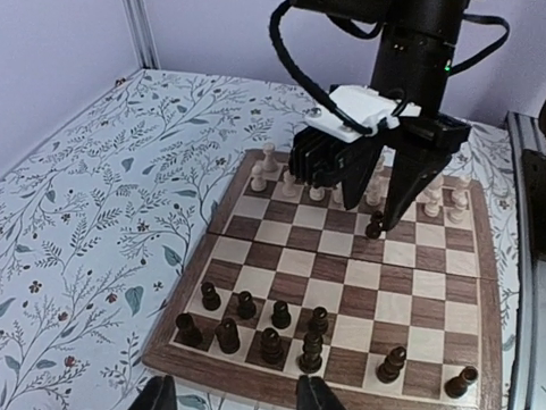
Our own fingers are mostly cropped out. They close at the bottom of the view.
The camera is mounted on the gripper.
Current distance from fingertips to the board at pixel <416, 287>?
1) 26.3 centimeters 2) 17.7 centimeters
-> 1
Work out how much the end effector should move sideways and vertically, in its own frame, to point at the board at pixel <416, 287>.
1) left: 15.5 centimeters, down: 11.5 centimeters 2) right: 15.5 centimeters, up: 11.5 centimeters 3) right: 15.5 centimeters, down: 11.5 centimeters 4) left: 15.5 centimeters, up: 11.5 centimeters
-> 3
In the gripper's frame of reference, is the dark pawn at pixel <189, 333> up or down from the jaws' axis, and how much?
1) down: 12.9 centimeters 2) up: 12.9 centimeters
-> 1
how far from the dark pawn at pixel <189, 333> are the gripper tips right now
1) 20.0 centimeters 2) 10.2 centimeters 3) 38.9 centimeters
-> 1
